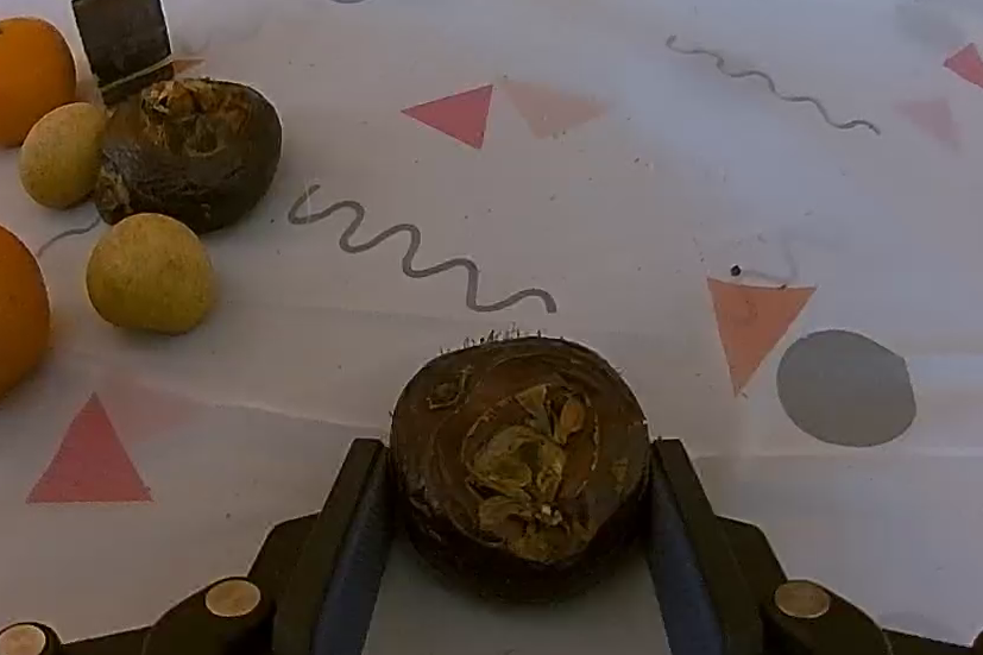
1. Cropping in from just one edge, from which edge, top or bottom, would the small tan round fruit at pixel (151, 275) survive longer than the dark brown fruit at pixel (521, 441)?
bottom
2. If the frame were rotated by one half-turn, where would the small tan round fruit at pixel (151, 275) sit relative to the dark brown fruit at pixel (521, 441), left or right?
right
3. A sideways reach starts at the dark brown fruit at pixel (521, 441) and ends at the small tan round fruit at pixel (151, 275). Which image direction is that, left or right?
left
